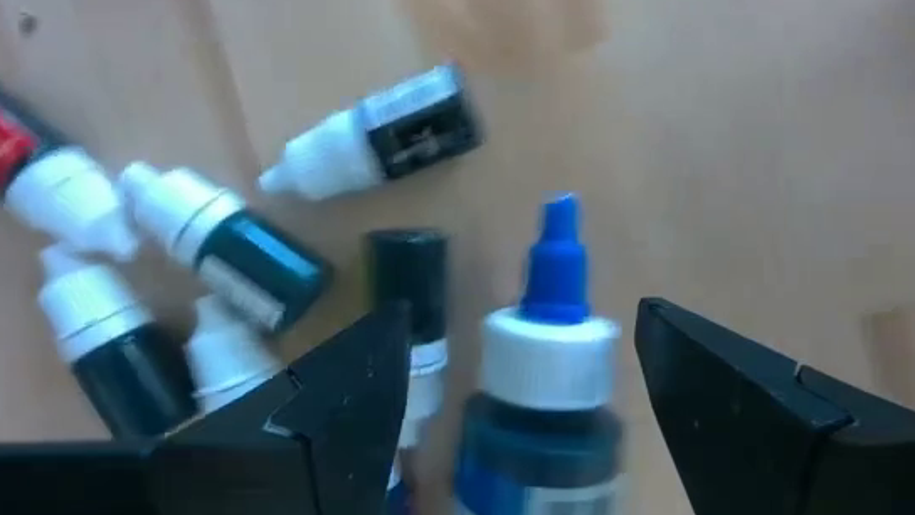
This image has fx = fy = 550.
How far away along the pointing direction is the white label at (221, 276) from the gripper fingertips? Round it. approx. 1 centimetre
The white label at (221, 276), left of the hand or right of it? left
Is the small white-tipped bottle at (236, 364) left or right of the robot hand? left
